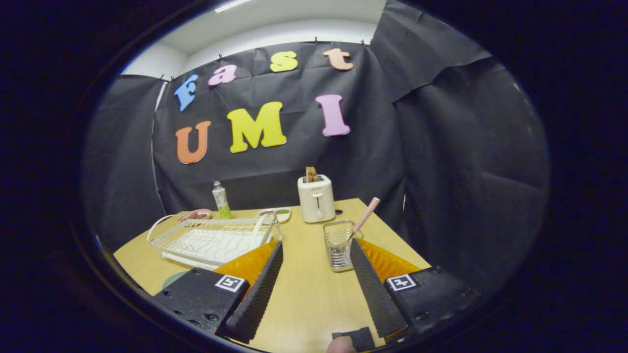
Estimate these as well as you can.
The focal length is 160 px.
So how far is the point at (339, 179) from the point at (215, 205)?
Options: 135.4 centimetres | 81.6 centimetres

81.6 centimetres

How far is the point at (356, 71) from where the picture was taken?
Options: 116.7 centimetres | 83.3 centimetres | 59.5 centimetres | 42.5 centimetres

83.3 centimetres

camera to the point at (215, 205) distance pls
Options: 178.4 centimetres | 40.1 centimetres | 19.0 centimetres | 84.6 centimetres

84.6 centimetres

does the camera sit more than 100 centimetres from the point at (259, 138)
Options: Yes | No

No

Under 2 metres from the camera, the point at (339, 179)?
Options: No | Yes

Yes

